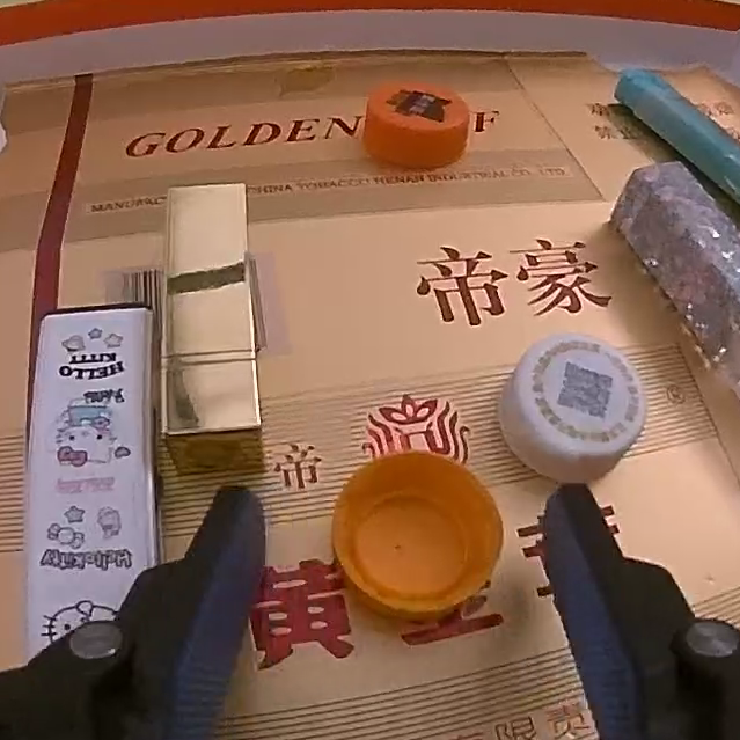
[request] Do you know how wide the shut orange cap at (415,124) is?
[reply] 2.9 cm
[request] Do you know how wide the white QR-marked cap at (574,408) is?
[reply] 2.9 cm
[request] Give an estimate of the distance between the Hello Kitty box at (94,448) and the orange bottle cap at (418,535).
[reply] 6.2 cm
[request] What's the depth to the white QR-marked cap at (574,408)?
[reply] 13.9 cm
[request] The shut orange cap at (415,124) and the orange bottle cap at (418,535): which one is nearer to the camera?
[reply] the orange bottle cap
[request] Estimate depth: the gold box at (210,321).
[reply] 13.3 cm
